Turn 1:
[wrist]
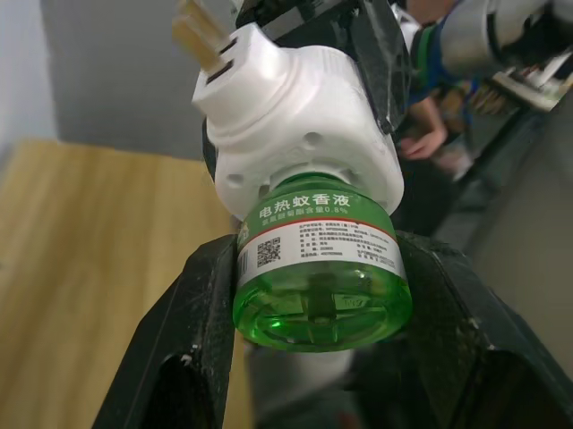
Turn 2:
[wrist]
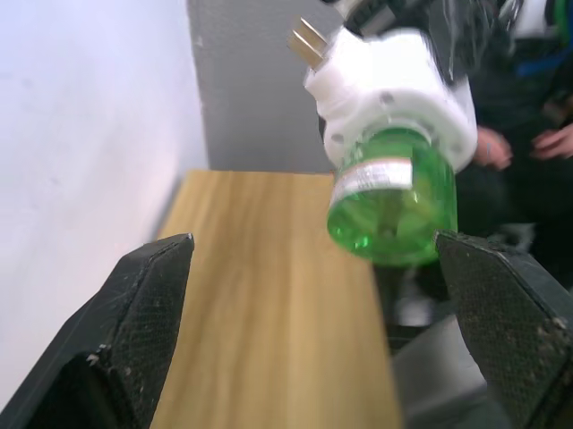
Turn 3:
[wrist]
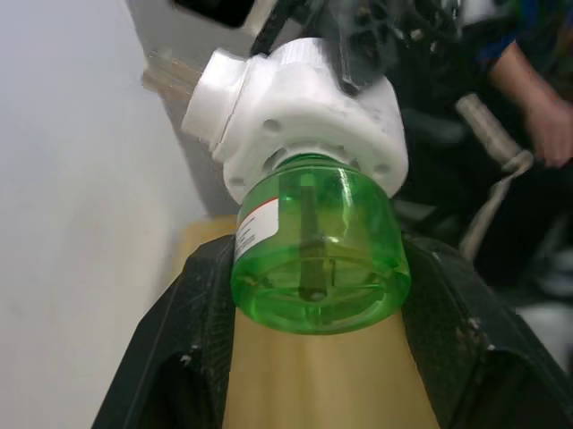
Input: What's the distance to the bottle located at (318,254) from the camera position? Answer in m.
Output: 0.071
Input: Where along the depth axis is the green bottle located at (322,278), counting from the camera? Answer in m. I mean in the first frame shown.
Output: 0.070
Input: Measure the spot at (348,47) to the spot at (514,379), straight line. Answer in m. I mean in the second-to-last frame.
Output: 0.108
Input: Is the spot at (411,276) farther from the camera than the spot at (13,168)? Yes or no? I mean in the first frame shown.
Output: no
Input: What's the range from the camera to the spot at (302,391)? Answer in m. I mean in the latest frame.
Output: 0.349
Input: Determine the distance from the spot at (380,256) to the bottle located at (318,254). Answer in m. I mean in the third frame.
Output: 0.013
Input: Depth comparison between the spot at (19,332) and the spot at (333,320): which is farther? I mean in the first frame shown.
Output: spot at (19,332)
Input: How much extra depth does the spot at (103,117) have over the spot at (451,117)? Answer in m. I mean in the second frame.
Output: 0.211
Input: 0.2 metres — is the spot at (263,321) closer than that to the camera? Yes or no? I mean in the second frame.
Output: no
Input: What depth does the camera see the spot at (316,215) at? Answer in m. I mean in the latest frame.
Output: 0.075
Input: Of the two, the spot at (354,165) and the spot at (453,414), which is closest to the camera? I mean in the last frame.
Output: spot at (453,414)
